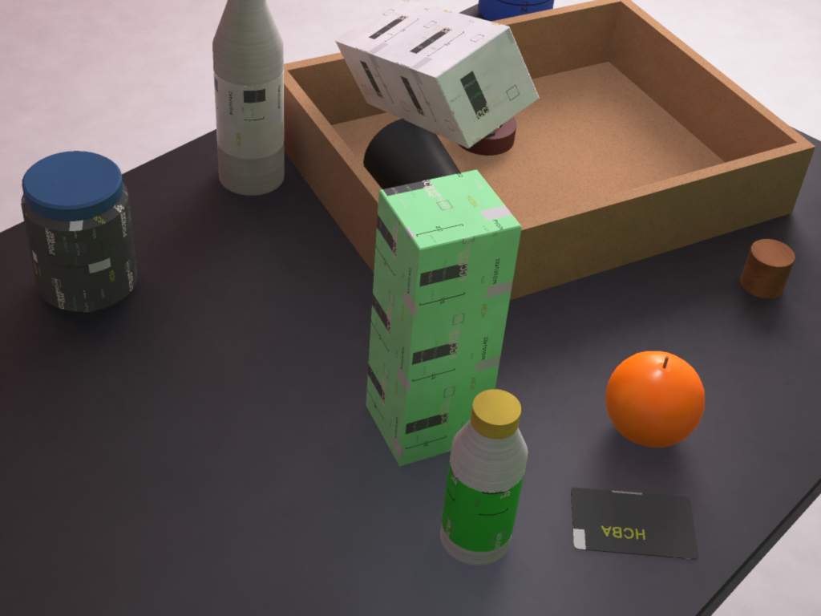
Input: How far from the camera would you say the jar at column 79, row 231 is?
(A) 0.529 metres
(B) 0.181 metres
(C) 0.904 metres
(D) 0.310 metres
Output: C
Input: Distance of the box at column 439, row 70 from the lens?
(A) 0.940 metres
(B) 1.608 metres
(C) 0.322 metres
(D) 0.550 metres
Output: A
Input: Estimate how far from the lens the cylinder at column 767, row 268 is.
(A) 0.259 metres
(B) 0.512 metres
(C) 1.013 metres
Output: C
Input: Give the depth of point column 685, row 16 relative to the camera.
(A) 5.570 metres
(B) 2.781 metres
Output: B
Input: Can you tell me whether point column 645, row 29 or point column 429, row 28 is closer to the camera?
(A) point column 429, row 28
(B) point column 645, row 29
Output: A
